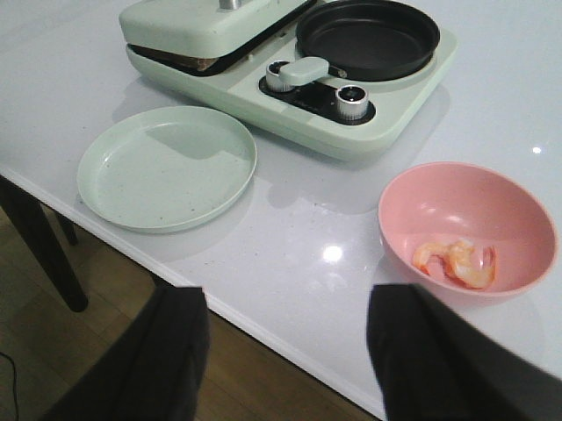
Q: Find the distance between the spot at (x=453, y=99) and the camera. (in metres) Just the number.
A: 0.549
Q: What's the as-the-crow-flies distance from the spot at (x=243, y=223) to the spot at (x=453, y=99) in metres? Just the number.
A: 0.321
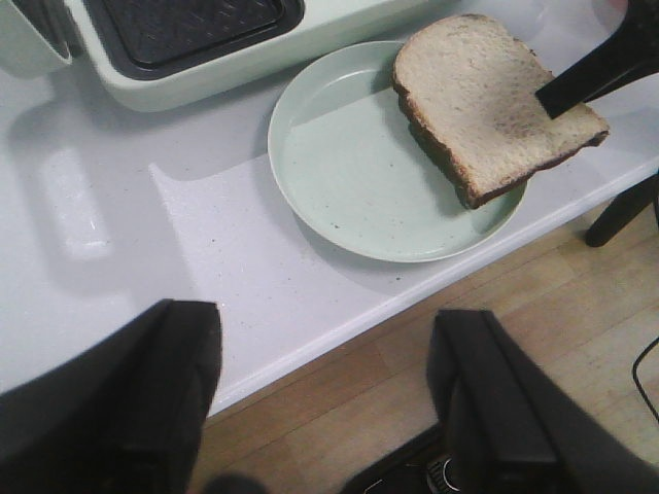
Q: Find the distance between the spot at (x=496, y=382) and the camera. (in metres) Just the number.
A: 0.087
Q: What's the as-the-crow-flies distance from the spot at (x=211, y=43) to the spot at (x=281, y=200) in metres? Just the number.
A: 0.113
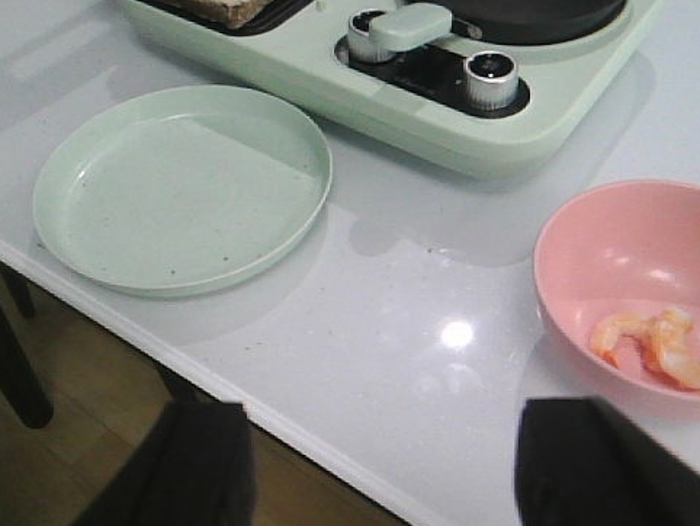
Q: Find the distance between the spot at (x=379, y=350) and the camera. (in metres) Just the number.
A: 0.390
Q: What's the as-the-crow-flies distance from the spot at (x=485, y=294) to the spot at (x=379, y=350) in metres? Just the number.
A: 0.073
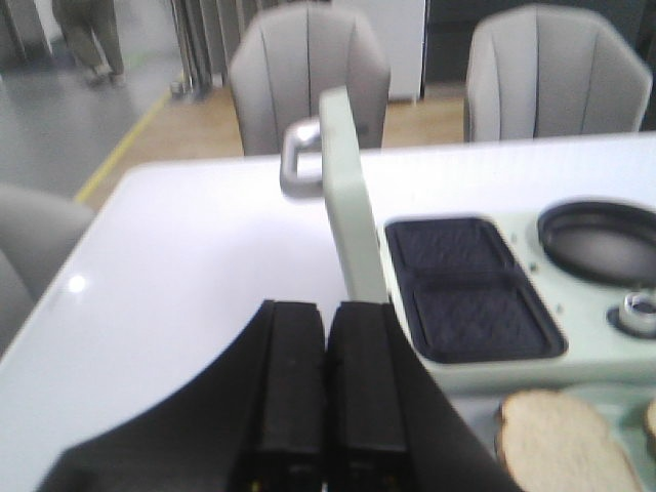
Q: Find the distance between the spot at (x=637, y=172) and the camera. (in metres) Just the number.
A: 0.856
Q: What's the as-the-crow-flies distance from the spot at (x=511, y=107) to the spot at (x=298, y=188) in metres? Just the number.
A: 1.174
